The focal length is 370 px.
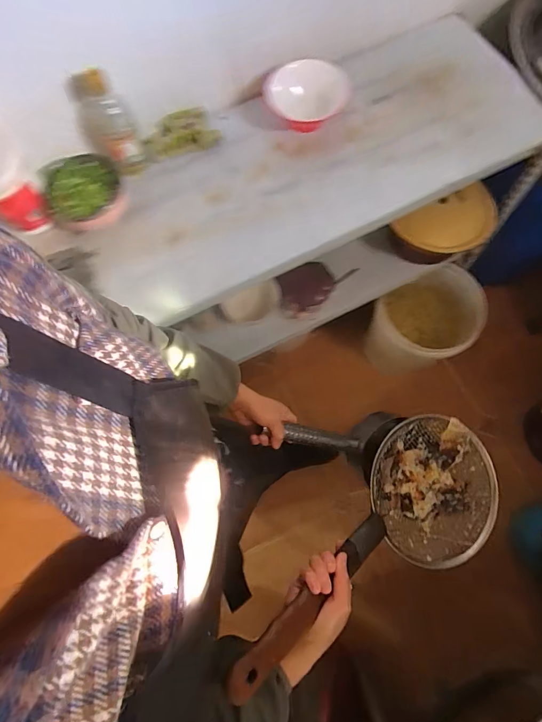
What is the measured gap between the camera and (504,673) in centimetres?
97.8

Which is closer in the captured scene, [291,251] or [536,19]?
[291,251]

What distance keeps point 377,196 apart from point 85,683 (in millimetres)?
788

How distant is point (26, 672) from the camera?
157 mm

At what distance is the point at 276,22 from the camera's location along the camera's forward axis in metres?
0.813

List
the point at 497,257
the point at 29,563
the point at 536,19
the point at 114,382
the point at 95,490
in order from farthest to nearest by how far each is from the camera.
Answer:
the point at 497,257
the point at 536,19
the point at 114,382
the point at 95,490
the point at 29,563

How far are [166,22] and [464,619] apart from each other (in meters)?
1.637

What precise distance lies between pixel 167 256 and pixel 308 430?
1.394 feet

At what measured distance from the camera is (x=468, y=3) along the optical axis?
1.089 meters

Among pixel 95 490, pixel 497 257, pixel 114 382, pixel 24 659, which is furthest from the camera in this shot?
pixel 497 257

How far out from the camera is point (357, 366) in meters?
1.402

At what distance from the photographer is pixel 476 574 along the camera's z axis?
3.820 ft

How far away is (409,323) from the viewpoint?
4.332 ft

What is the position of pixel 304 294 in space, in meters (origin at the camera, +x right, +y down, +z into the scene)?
(0.088, -0.177, 0.986)

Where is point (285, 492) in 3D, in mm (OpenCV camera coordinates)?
(50, 467, 1326)

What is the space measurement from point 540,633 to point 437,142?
127.3 centimetres

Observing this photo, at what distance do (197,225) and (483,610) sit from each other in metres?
1.307

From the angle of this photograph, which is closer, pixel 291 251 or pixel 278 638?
pixel 278 638

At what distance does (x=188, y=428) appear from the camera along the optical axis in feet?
1.034

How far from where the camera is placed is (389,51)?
0.869 metres

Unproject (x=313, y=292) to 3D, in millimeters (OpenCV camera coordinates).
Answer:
(111, -180, 982)

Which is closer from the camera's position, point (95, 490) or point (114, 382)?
point (95, 490)

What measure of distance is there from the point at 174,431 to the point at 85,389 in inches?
3.14
